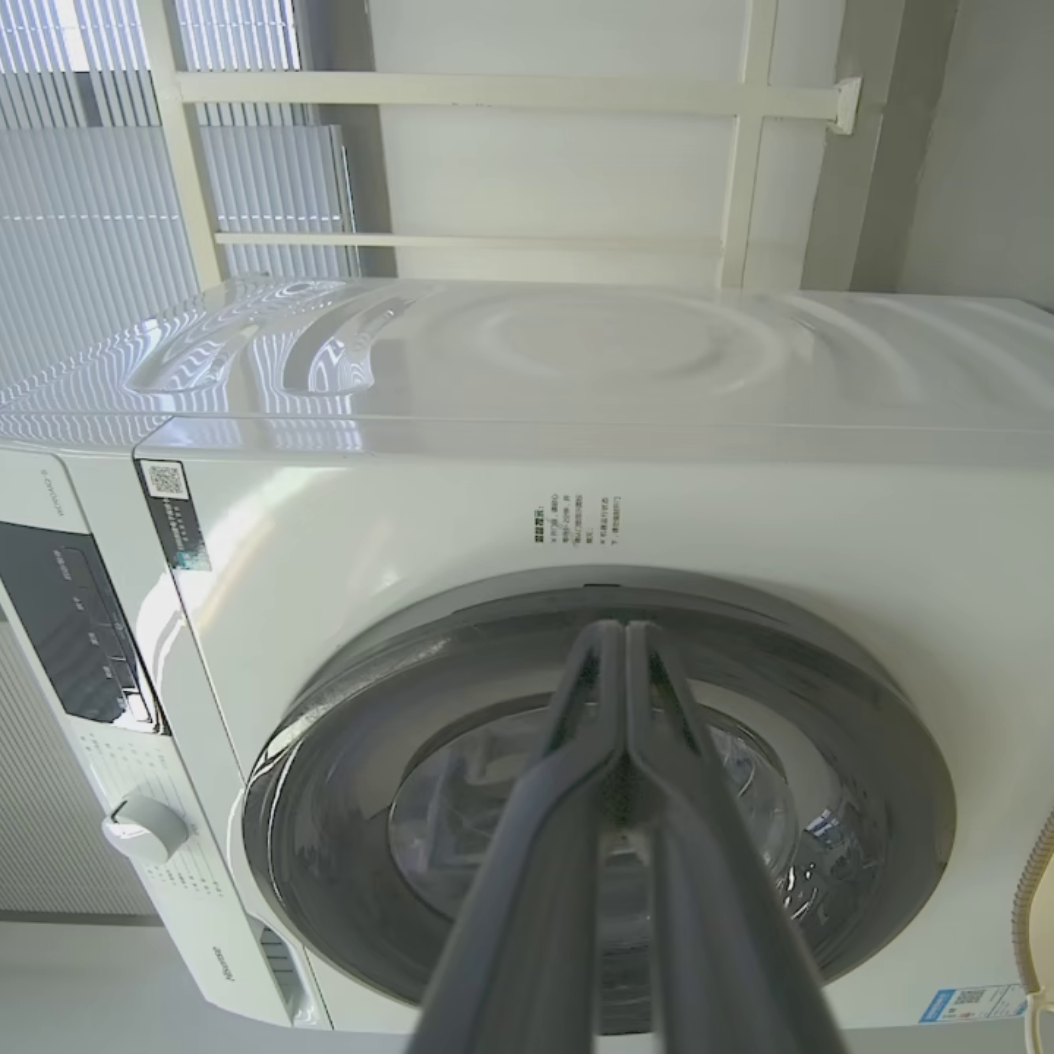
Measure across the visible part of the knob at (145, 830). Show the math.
Physical size ≈ 5.0 cm
Edges: (120, 805), (171, 856)
Size in the image = √((171 - 120)² + (856 - 805)²) = 72 px
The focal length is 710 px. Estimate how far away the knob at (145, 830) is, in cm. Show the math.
Depth = focal length × physical size / size in the image = 710 × 5.0 / 72 = 49.3 cm
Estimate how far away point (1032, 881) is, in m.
0.486
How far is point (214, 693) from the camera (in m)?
0.431
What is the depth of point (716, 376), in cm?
46.4
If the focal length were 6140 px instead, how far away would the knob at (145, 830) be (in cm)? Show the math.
Depth = focal length × physical size / size in the image = 6140 × 5.0 / 72 = 426.4 cm
